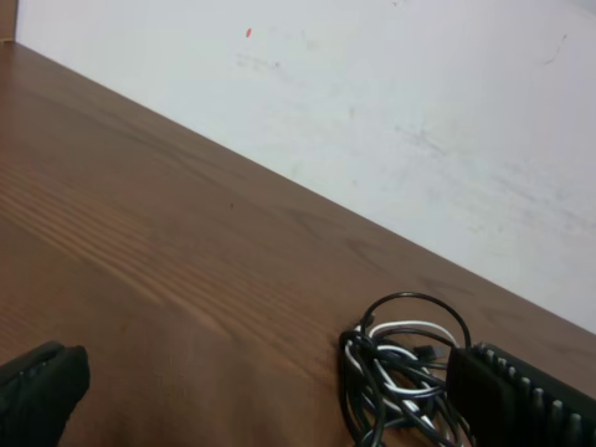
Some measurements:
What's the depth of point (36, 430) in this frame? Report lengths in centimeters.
7.9 centimeters
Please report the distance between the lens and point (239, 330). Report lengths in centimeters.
32.2 centimeters
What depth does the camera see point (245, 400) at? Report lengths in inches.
10.9 inches
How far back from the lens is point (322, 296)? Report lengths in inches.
16.2 inches
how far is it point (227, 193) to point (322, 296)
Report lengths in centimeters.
17.5 centimeters
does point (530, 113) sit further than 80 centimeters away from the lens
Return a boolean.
False
